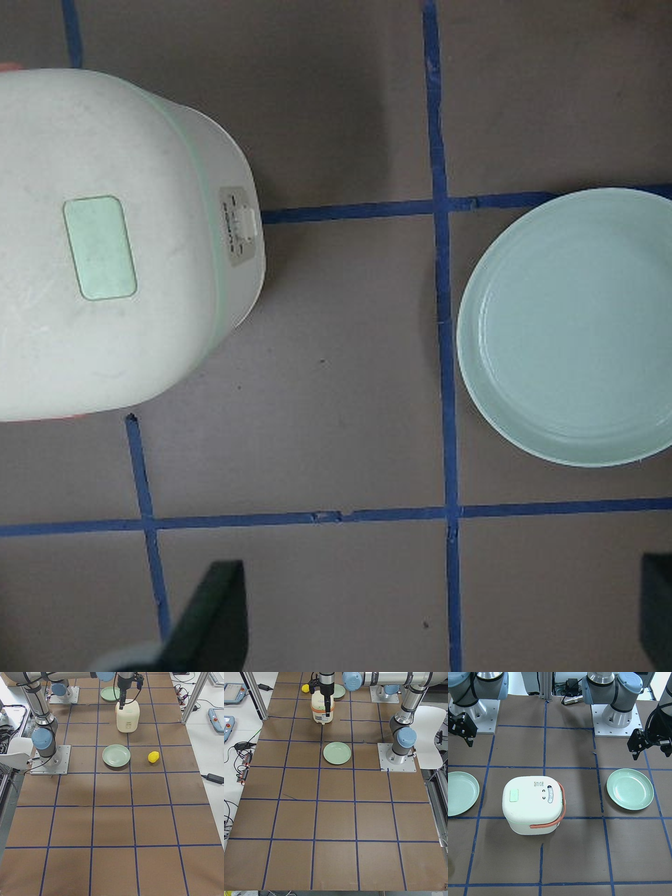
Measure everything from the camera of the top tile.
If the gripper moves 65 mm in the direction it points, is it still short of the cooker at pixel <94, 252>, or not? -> Yes.
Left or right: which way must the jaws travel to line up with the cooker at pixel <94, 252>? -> Left for the cooker at pixel <94, 252>.
